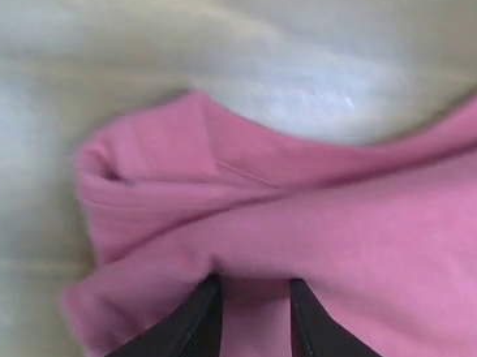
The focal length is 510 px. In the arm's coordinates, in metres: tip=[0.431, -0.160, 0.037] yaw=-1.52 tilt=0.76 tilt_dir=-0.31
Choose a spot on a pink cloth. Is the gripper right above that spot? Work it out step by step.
Pink cloth: at (455, 242)
Spot straight below the gripper: (249, 278)
Gap right in the picture ≈ 0.070 m
Gap up in the picture ≈ 0.006 m
Picture right, in the arm's axes = (cos(yaw), sin(yaw)) = (cos(-1.52), sin(-1.52)) = (0.051, -0.999)
Picture up, in the arm's axes = (-sin(yaw), cos(yaw)) = (0.999, 0.051)
Move = gap right × picture right + gap up × picture up = 0.070 × (0.051, -0.999) + 0.006 × (0.999, 0.051) = (0.010, -0.070) m
New position = tip + move = (0.431, -0.160) + (0.010, -0.070) = (0.441, -0.230) m
Length of the move = √(0.010² + (-0.070)²) = 0.071 m
Lined up (within 0.02 m)? 0.071 ≥ 0.02, so no
